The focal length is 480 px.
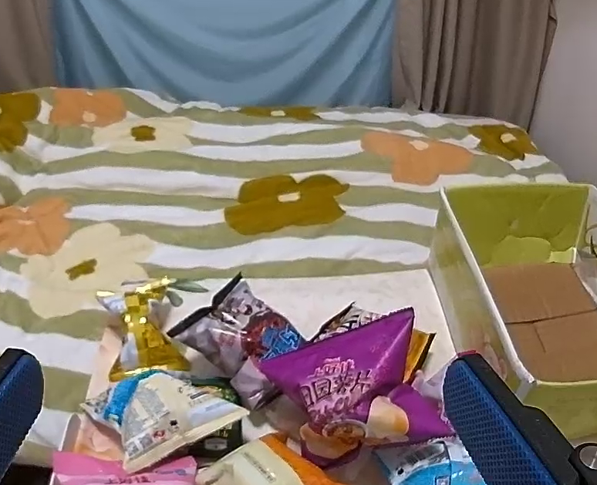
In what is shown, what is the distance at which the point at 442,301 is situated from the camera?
57.8 centimetres

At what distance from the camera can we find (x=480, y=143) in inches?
53.13

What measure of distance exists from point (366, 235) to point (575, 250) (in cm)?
44.4

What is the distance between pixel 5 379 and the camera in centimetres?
8.7

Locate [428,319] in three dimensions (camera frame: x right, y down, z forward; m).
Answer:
(0.160, 0.094, 0.564)

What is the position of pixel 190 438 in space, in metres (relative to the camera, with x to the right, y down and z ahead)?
(-0.088, 0.168, 0.374)

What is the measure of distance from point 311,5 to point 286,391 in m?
1.495

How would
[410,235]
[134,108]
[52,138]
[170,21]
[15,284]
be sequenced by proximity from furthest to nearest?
[170,21], [134,108], [52,138], [410,235], [15,284]

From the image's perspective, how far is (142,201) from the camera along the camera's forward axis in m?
1.040

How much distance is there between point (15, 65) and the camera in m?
1.326

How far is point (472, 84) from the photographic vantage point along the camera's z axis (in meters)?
1.634

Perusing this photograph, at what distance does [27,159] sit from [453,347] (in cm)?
113.3

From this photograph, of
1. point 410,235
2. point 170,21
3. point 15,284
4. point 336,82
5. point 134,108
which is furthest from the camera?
point 336,82

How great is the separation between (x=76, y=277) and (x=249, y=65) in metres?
1.096

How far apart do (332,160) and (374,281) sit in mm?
614

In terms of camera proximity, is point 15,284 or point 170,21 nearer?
point 15,284

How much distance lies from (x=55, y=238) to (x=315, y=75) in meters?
1.139

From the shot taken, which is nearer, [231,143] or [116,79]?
[231,143]

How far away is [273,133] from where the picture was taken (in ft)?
4.209

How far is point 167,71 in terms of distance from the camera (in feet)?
5.338

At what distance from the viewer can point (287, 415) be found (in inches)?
16.91

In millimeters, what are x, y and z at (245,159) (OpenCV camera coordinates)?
(-131, -209, 1179)

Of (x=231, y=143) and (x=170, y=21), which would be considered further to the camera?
(x=170, y=21)
